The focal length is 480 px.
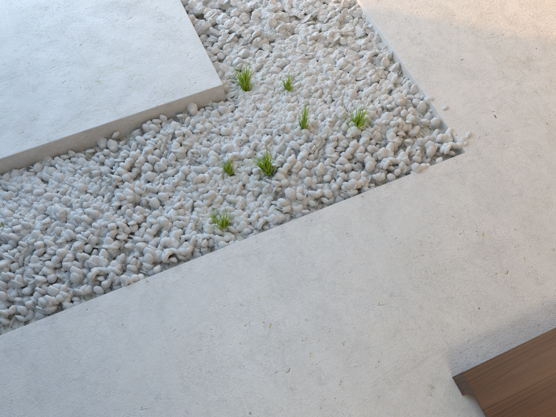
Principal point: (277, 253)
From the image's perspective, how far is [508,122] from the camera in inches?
82.8

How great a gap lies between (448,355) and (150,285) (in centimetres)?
111

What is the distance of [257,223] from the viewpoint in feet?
6.34

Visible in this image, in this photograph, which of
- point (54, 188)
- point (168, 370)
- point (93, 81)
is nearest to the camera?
point (168, 370)

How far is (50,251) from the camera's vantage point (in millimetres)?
1838

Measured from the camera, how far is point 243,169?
6.65 ft

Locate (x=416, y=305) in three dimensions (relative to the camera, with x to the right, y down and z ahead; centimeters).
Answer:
(51, 19, 177)

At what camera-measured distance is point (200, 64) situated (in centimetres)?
215

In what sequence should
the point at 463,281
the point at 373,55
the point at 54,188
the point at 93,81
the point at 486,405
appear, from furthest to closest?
the point at 373,55 → the point at 93,81 → the point at 54,188 → the point at 463,281 → the point at 486,405

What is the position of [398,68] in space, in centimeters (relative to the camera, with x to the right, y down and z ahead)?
(57, -88, 228)

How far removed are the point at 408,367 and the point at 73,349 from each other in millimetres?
1185

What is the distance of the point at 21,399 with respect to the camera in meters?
1.64

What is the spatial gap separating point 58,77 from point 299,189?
1.19 m

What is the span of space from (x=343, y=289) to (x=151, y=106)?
1.13 m

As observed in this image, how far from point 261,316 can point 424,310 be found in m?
0.60

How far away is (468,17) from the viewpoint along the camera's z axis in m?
2.35

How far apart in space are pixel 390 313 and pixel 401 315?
0.13 feet

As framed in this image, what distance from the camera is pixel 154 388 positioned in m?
1.65

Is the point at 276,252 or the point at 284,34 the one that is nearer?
the point at 276,252

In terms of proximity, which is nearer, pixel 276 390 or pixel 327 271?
pixel 276 390

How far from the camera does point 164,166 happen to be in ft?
6.60

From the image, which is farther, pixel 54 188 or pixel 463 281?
pixel 54 188

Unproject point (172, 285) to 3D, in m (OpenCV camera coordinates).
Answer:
(-0.39, 0.12, 1.80)
